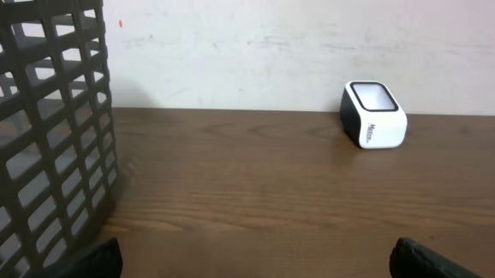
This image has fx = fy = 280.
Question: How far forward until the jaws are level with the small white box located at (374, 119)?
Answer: Roughly 37.0 cm.

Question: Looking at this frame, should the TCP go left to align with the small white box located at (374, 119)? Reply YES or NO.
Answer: NO.

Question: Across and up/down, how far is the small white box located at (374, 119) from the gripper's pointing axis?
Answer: 19.8 cm to the right, 7.8 cm down.

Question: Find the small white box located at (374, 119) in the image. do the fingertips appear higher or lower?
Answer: Lower.

